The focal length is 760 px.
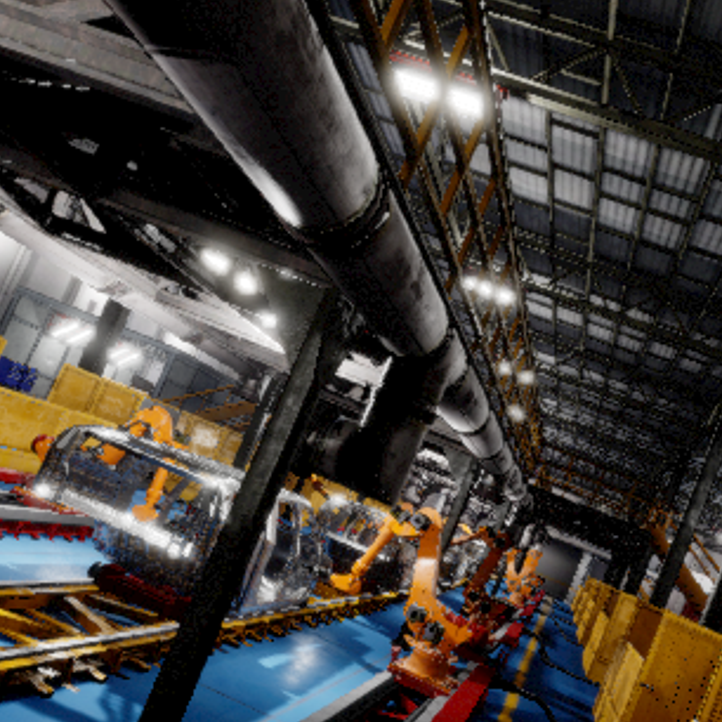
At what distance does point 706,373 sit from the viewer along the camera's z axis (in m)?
21.2

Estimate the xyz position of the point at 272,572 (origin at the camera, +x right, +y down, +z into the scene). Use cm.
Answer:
(-119, 301, 1059)

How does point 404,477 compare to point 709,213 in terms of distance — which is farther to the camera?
point 709,213

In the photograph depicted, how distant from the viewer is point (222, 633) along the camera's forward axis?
8395mm

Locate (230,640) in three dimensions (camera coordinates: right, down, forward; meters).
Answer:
(-1.47, 3.24, 8.63)

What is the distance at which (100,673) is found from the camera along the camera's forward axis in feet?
20.6

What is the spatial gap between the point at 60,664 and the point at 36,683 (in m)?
0.31

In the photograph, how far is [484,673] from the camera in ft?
30.2

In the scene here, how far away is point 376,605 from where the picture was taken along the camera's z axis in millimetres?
15131

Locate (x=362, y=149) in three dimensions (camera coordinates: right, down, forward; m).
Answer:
(0.04, -0.82, 3.26)

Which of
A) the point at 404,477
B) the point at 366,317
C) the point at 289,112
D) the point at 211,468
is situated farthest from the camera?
the point at 211,468

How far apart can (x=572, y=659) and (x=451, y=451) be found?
1002 centimetres

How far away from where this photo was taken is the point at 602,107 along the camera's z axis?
34.0 ft

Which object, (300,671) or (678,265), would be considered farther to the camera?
(678,265)

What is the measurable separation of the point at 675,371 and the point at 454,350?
18893 mm

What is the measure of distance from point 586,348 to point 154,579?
1868 cm

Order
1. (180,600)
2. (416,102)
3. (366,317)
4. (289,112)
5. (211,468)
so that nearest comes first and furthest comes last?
(289,112) → (366,317) → (180,600) → (211,468) → (416,102)

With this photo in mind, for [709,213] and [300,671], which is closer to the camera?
[300,671]

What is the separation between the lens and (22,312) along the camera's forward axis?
120ft

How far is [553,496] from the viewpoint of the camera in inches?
855

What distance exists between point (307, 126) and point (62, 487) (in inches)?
223

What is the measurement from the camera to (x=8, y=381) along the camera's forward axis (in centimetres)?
3584

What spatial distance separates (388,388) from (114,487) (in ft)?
13.9
